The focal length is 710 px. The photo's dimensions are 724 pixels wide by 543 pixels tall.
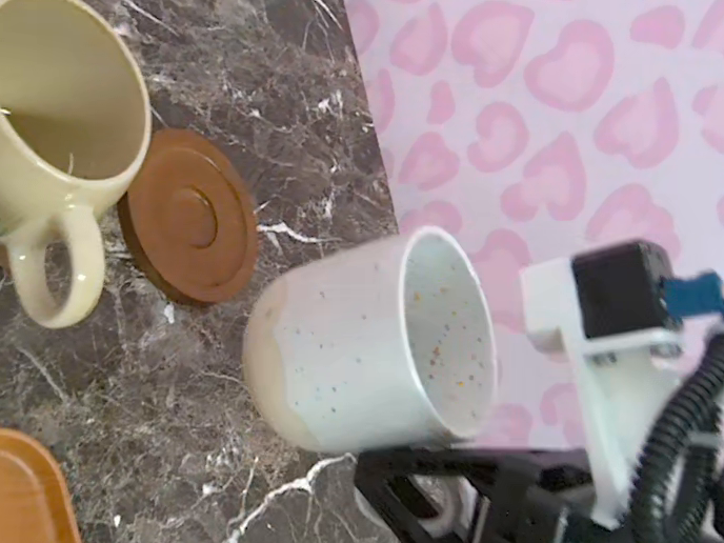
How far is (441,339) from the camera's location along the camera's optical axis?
35.7 cm

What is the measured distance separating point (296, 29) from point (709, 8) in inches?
12.43

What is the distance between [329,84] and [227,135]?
15.9 cm

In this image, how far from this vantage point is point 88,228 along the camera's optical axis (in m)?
0.281

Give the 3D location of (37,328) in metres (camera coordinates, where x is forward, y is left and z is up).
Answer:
(0.340, 0.169, -0.028)

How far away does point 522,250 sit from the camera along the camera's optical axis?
2.293ft

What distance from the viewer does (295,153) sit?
565 mm

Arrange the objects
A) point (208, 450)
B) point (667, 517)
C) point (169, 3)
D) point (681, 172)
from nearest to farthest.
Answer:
point (667, 517)
point (208, 450)
point (169, 3)
point (681, 172)

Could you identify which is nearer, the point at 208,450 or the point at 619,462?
the point at 619,462

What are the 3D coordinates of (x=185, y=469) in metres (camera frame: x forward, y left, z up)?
(0.396, 0.104, -0.108)

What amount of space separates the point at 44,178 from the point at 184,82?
0.236 m

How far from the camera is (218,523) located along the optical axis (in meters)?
0.407

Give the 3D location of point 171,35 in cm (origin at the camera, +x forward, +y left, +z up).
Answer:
(48.2, 13.6, 15.4)

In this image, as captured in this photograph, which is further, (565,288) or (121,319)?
(121,319)

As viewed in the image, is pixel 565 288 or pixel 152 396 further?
pixel 152 396

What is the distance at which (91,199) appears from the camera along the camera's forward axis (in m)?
0.282

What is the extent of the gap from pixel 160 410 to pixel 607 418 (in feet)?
0.774

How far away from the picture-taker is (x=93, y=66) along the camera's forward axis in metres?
0.318

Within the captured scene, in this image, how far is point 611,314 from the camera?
0.270 meters

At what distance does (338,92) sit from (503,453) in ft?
1.400

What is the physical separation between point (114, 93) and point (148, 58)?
0.496ft

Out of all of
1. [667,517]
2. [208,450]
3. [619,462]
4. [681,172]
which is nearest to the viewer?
[667,517]

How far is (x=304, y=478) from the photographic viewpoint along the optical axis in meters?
0.479
